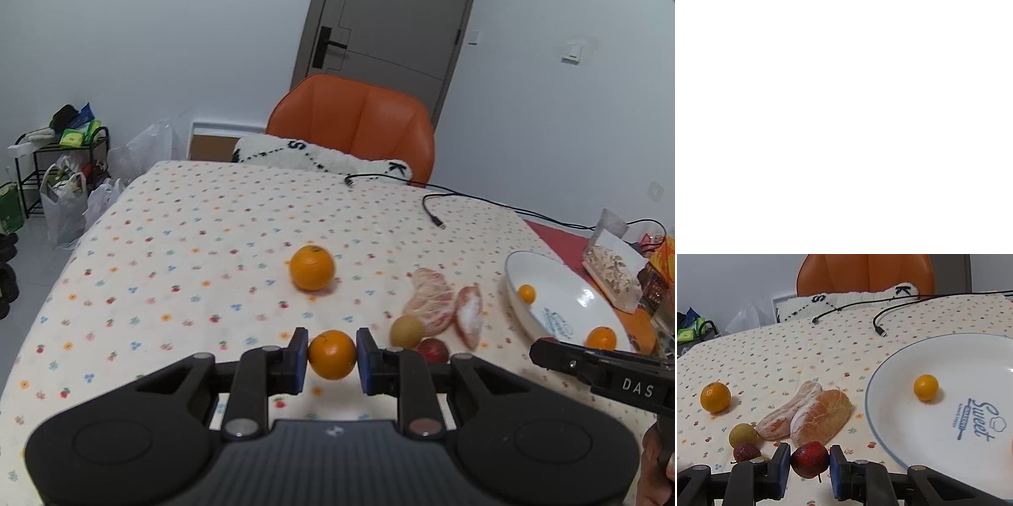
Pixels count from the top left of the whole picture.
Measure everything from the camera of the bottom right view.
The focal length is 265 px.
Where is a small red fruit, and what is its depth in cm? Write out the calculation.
Position in the image: (809, 459)
Edges: (794, 470), (827, 450)
Size in the image = sqrt((827 - 794)**2 + (470 - 450)**2) = 39 px
Real size ~ 1.9 cm
Distance from the camera = focal length * real size / size in the image = 265 * 1.9 / 39 = 12.9 cm
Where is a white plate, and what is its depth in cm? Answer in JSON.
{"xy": [878, 401], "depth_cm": 21.3}
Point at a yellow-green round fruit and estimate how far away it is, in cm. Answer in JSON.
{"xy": [742, 434], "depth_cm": 24.1}
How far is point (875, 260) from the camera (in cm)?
79.6
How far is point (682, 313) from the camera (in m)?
1.88
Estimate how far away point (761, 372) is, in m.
0.38
